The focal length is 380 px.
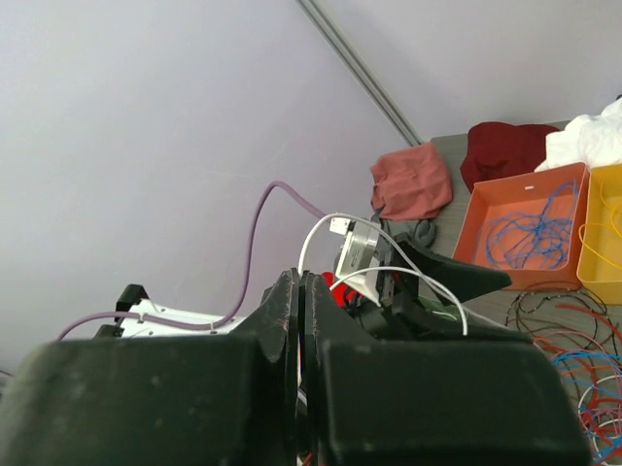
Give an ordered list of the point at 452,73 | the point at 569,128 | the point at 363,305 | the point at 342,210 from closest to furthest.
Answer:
1. the point at 363,305
2. the point at 569,128
3. the point at 452,73
4. the point at 342,210

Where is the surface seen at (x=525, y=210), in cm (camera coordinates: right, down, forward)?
(38.4, -4.1, 68.1)

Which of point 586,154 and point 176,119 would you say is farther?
point 176,119

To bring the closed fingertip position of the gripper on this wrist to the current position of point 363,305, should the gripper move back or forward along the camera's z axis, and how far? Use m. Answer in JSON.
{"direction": "forward", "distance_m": 0.231}

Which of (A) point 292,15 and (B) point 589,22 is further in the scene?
(A) point 292,15

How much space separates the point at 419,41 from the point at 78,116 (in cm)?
71.0

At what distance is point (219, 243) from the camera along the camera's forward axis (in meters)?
0.883

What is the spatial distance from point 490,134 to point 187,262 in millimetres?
715

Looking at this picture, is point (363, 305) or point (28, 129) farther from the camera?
point (28, 129)

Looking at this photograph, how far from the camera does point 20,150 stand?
68.8cm

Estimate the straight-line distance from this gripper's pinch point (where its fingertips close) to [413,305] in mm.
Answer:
205

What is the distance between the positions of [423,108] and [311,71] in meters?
0.304

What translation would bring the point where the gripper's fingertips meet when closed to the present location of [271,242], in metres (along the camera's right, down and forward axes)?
(-0.098, 0.006, 0.795)

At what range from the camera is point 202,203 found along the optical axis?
854 millimetres

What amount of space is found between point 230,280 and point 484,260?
0.556 m

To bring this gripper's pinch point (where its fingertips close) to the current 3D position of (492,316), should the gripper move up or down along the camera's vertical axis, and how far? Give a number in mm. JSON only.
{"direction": "down", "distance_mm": 114}

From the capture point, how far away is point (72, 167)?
72.8cm

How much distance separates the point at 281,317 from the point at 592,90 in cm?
81.5

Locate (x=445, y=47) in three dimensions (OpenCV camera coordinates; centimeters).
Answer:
(27.6, -38.5, 78.2)

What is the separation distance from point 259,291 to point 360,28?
0.672 m

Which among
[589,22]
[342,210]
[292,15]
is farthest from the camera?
[342,210]

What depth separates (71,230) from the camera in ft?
2.434

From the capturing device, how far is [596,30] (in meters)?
0.588

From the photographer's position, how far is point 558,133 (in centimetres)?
66.7

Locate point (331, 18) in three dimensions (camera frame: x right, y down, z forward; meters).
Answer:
(0.047, -0.515, 0.910)

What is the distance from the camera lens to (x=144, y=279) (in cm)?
81.6

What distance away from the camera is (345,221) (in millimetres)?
367
